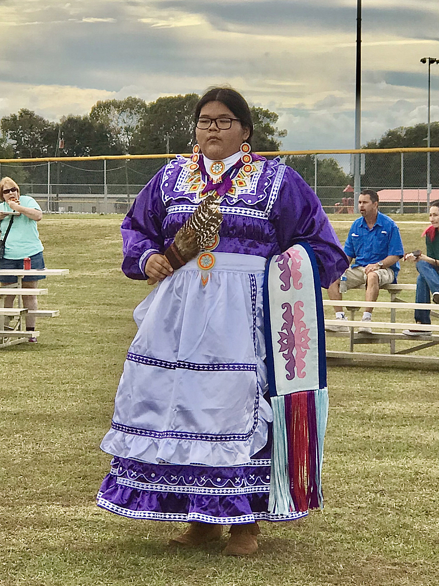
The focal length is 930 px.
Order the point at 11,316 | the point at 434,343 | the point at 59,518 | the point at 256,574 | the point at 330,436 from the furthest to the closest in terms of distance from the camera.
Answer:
the point at 11,316 → the point at 434,343 → the point at 330,436 → the point at 59,518 → the point at 256,574

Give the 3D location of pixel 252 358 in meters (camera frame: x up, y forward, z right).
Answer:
(-0.23, 3.30, 0.12)

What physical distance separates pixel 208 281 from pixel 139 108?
131 ft

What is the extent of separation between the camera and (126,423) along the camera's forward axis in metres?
3.29

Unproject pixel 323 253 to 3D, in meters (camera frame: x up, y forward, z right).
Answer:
(0.15, 3.46, 0.39)

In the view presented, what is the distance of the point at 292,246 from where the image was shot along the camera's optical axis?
3.44 metres

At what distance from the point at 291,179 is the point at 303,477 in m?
1.08

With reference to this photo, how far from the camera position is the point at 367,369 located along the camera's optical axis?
7.89 metres

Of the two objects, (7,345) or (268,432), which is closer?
(268,432)

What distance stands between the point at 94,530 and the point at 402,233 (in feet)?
45.0

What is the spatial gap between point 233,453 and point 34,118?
137ft

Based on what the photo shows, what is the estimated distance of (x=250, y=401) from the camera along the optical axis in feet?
10.7

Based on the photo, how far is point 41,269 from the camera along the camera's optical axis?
9336 millimetres

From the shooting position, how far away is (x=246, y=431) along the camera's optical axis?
127 inches

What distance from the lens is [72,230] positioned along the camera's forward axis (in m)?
21.4

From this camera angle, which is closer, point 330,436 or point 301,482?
point 301,482

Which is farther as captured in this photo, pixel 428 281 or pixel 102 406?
pixel 428 281

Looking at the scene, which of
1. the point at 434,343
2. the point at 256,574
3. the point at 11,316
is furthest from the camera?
the point at 11,316

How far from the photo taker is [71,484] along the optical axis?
4242 mm

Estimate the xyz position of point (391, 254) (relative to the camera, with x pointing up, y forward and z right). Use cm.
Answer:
(36, 870, 162)

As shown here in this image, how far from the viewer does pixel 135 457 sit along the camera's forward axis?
3.20 meters

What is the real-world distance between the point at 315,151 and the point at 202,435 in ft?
44.1

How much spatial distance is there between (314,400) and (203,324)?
52 cm
